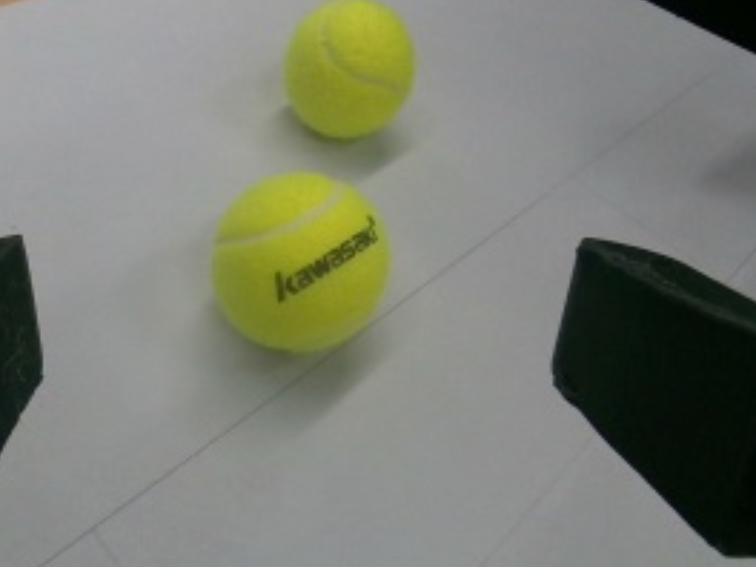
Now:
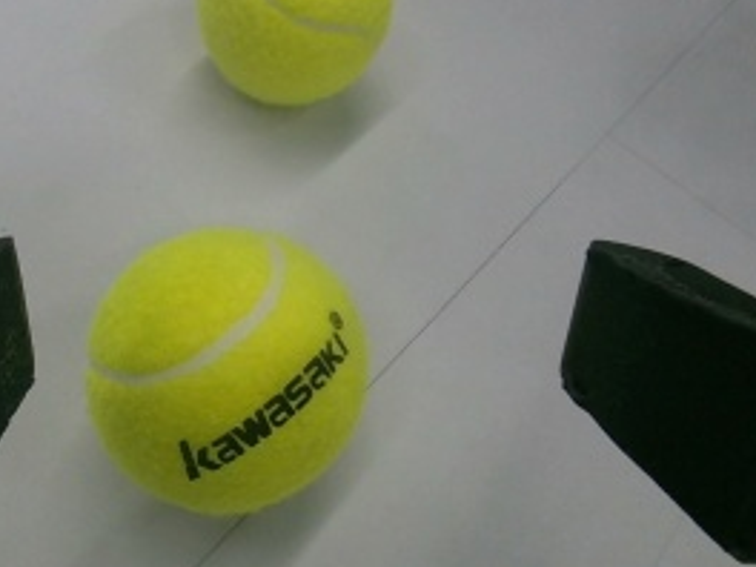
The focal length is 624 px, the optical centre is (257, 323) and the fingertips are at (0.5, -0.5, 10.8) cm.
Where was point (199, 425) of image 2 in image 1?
[289, 261]
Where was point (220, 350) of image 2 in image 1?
[304, 220]
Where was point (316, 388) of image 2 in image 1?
[358, 251]
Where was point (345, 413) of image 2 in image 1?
[376, 276]
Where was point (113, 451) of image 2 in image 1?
[228, 291]
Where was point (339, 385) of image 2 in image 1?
[371, 256]
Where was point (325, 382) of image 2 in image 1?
[363, 249]
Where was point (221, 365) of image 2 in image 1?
[304, 227]
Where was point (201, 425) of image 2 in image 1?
[290, 261]
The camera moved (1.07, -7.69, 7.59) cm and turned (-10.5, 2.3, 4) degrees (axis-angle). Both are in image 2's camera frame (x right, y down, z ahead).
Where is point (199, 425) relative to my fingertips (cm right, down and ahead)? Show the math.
Same point in image 1: (289, 261)
Lens distortion: small
With the camera's turn undone = (289, 261) rotated by (10.5, -2.3, -4) degrees = (256, 141)
Parallax in y = 141 - 425 = -284 px
Pixels from centre = 141 - 323 = -182 px
Depth = (focal length · move down - pixels from centre · move ahead) / parallax = (624 · (-7.69) - (-182) · 7.59) / (-284) = (-4798.56 - (-1381.38)) / (-284) = -3417.18 / (-284) = 12.0 cm
Right of the camera = (x - centre x) · depth / focal length = (199 - 257) · 12.0 / 624 = -1.1 cm
Down from the camera = (y - centre y) · depth / focal length = (425 - 323) · 12.0 / 624 = 2.0 cm
Offset = (right, down, depth) - fingertips = (-1.1, 2.0, 12.0) - (0.5, -0.5, 10.8) = (-1.6, 2.5, 1.2) cm
Is that point where the fingertips would close? no
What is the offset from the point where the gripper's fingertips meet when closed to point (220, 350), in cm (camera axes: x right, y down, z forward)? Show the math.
Same point in image 1: (304, 220)
Lens distortion: small
With the camera's turn undone = (304, 220) rotated by (10.5, -2.3, -4) degrees = (269, 96)
Parallax in y = 96 - 350 = -254 px
Pixels from centre = 96 - 323 = -227 px
Depth = (focal length · move down - pixels from centre · move ahead) / parallax = (624 · (-7.69) - (-227) · 7.59) / (-254) = (-4798.56 - (-1722.93)) / (-254) = -3075.63 / (-254) = 12.1 cm
Right of the camera = (x - centre x) · depth / focal length = (220 - 257) · 12.1 / 624 = -0.7 cm
Down from the camera = (y - centre y) · depth / focal length = (350 - 323) · 12.1 / 624 = 0.5 cm
Offset = (right, down, depth) - fingertips = (-0.7, 0.5, 12.1) - (0.5, -0.5, 10.8) = (-1.2, 1.0, 1.3) cm
Is that point where the fingertips would close? maybe
